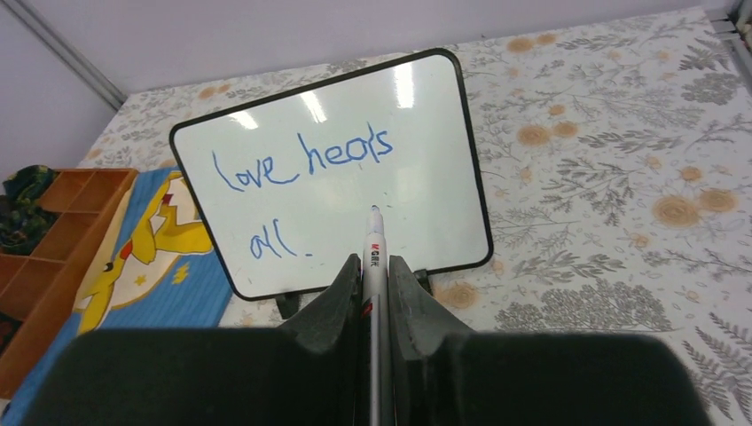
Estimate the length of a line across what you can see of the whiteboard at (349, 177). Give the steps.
True size ≈ 29.4 cm
Opposite edges: (198, 208), (474, 153)
Size in the image = √((474 − 198)² + (208 − 153)²) = 281 px
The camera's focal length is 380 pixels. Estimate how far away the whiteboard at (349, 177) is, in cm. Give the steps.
Depth = focal length × true size / size in the image = 380 × 29.4 / 281 = 39.8 cm
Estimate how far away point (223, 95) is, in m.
0.77
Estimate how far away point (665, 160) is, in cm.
43.2
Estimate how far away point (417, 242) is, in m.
0.39
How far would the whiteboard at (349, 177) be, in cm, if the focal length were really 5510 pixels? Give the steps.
Depth = focal length × true size / size in the image = 5510 × 29.4 / 281 = 576.5 cm
